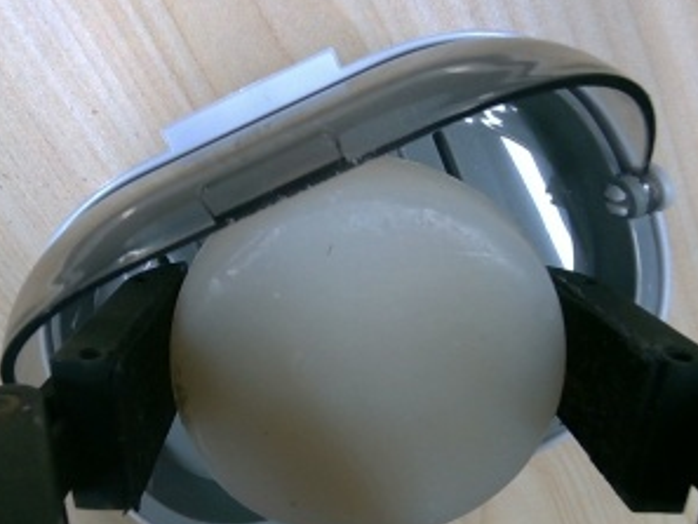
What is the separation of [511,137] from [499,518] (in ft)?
0.446

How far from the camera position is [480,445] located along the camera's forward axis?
0.084 metres

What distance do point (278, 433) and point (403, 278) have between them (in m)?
0.032

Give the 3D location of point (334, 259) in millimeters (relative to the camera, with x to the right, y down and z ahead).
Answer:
(-2, 0, 73)

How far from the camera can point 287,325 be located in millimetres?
75

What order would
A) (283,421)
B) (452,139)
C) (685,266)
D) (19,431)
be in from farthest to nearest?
(685,266), (452,139), (283,421), (19,431)

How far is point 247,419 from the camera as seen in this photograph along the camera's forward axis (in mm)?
80

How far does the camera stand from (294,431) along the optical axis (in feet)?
0.263

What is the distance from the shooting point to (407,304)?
2.98 inches

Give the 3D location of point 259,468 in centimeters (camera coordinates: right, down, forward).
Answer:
(-1.5, 3.4, 8.3)

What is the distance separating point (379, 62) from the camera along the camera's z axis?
13.0 cm

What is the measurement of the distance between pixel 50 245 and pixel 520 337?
118mm

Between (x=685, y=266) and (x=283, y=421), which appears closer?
(x=283, y=421)

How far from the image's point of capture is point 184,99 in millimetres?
128

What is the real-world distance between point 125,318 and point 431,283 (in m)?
0.046

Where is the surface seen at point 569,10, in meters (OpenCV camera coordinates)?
(0.057, -0.065, 0.136)

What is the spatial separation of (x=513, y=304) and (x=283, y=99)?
81mm

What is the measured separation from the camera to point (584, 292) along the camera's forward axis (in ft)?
0.290

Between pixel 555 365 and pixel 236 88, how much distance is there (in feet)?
0.322

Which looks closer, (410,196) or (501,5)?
(410,196)

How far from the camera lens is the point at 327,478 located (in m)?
0.083

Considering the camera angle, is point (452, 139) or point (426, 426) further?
point (452, 139)

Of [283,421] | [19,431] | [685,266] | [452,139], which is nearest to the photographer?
[19,431]
